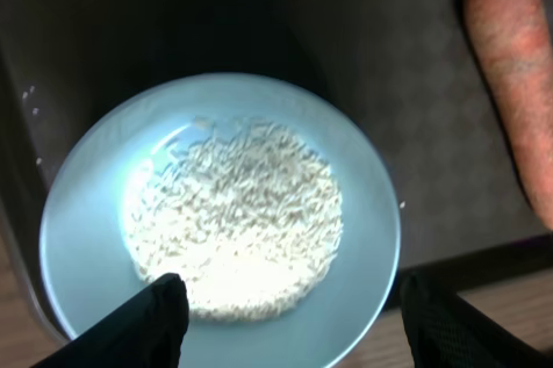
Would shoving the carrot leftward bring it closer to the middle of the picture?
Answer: yes
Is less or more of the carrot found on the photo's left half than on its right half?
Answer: less
